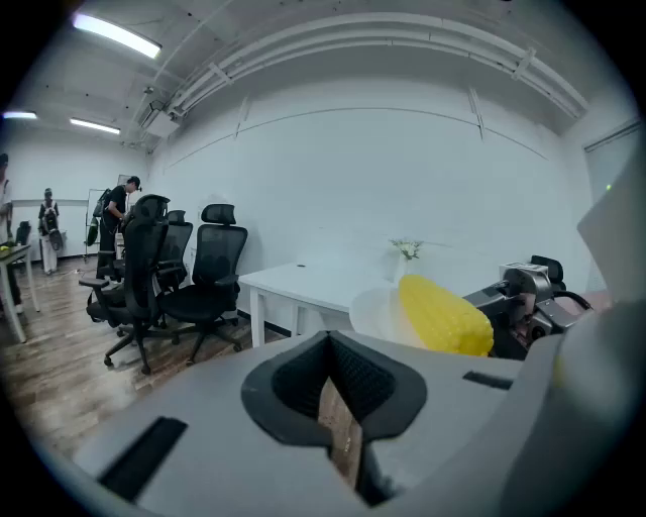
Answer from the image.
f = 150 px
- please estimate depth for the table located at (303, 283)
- 79.4 cm.
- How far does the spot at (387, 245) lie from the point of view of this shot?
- 108.9 cm.
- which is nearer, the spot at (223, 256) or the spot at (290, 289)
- The spot at (290, 289).
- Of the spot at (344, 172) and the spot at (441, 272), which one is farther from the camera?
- The spot at (344, 172).
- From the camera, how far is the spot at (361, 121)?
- 103.6 cm.
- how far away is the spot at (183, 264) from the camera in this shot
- 136.1 cm.
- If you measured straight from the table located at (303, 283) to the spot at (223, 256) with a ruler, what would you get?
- 94.9 cm.
